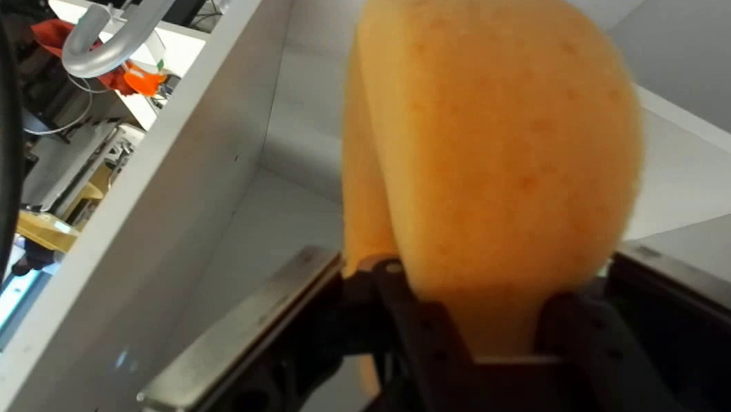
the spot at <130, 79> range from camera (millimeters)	1307
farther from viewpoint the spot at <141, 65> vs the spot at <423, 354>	spot at <141, 65>
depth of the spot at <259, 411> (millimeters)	86
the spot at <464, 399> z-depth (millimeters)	76
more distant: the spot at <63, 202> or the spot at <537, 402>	spot at <63, 202>
